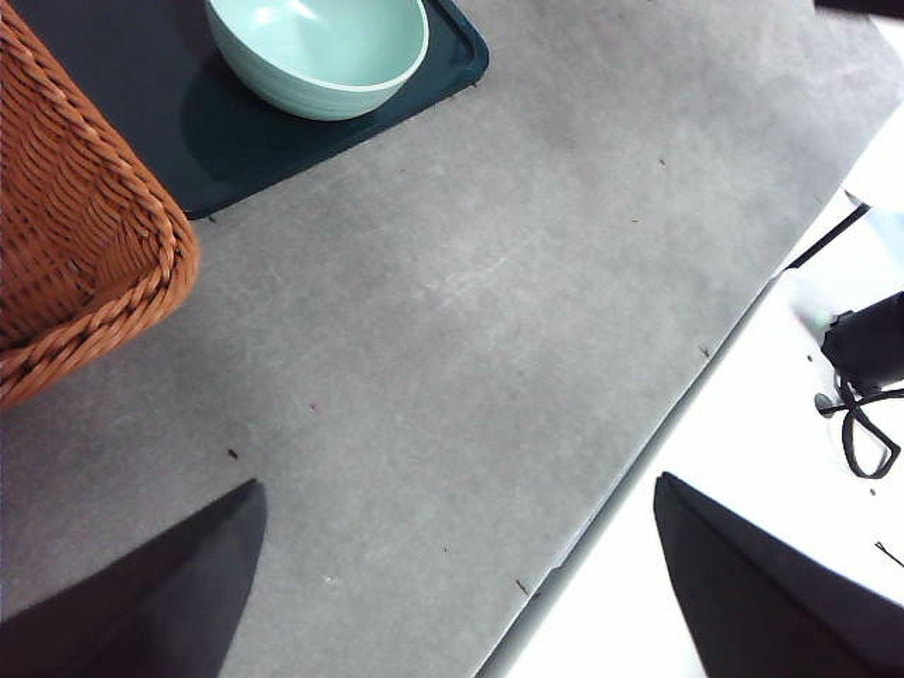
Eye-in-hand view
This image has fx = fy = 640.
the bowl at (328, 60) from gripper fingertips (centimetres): 35.0
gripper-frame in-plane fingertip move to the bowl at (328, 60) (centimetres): left: 8.4 and up: 9.4
